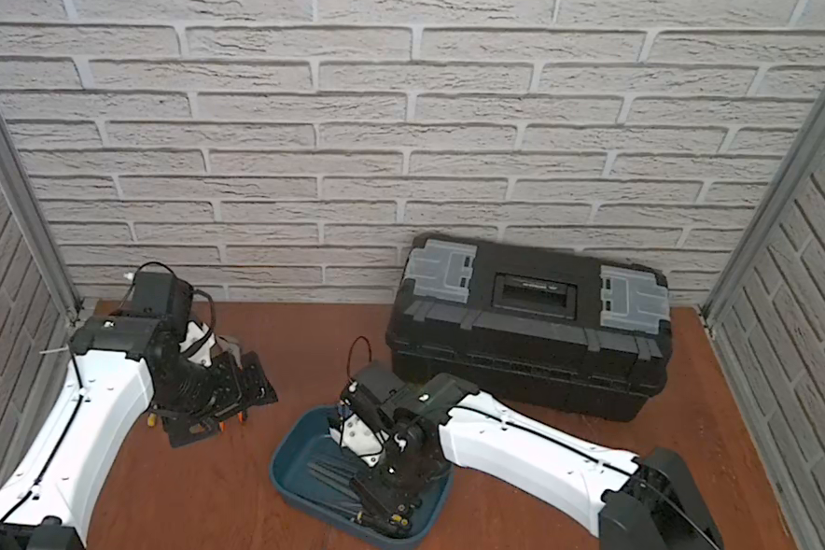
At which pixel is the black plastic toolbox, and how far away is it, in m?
(544, 330), 0.972 m
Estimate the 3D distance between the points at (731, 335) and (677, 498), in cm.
84.2
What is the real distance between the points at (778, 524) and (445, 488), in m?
0.487
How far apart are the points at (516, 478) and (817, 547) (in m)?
0.681
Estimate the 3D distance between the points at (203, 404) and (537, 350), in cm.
49.4
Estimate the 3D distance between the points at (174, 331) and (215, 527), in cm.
36.9
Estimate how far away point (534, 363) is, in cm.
100.2
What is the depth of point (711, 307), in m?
1.245
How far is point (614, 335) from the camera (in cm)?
95.8
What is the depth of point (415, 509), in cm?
96.8
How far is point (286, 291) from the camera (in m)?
1.255
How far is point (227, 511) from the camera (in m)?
0.978
